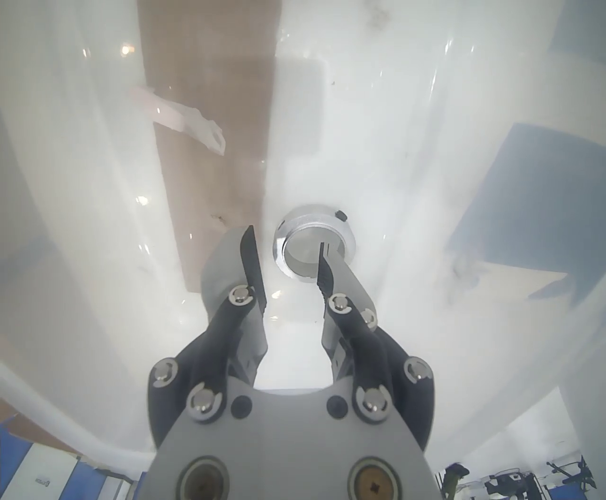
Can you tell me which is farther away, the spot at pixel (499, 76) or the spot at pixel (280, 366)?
The spot at pixel (280, 366).

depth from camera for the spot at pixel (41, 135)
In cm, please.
Approximately 13.1 centimeters.

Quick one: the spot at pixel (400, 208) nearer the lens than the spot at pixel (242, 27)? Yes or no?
No.

